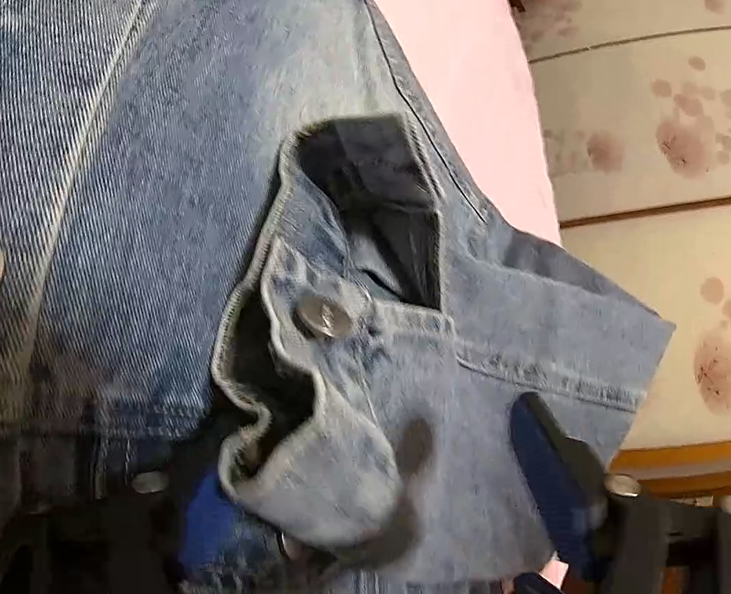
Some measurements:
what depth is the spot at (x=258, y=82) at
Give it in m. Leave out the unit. 0.131
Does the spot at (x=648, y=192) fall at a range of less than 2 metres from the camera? Yep
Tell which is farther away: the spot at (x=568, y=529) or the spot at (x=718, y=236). spot at (x=718, y=236)
